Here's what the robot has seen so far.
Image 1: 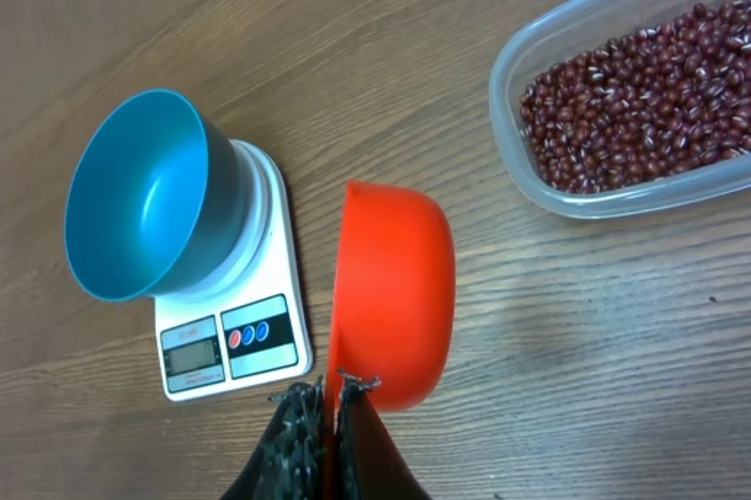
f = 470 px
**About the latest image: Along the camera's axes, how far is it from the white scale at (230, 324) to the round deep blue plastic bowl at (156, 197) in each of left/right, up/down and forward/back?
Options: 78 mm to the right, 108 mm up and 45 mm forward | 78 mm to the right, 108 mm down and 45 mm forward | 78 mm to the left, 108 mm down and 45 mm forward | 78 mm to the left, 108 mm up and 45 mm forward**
78 mm to the left, 108 mm up and 45 mm forward

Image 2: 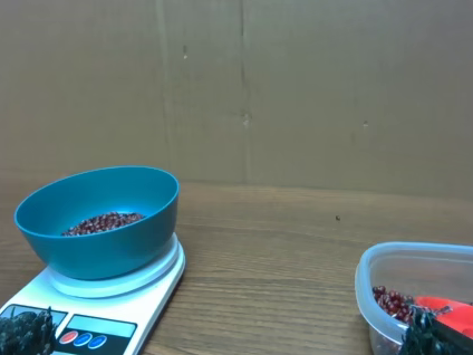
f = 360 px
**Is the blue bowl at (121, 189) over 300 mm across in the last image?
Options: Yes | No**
No

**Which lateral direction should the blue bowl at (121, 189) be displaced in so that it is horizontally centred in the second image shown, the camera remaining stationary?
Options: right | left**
right

